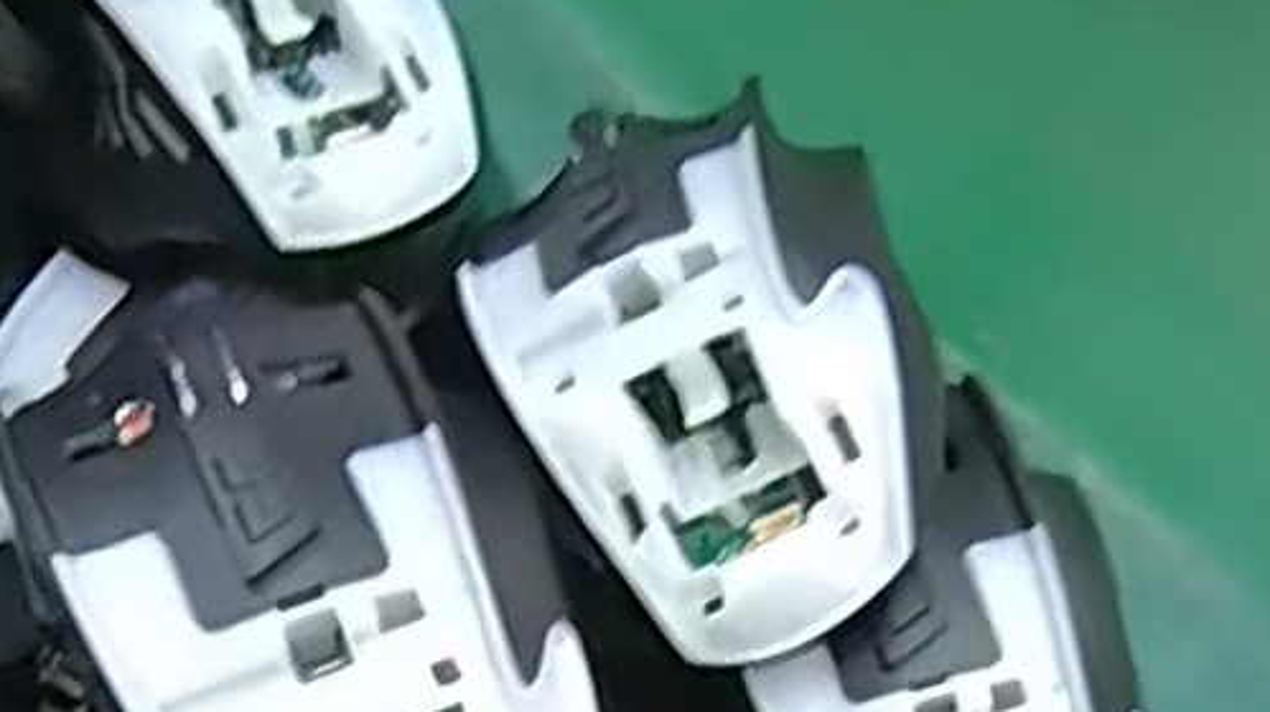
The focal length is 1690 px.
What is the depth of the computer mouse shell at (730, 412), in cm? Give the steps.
Edge pixels: (582, 121), (881, 594)
True size: about 8.6 cm
Apparent size = sqrt((881 - 582)^2 + (594 - 121)^2) = 560 px
Distance = focal length * true size / apparent size = 1690 * 8.6 / 560 = 26.0 cm
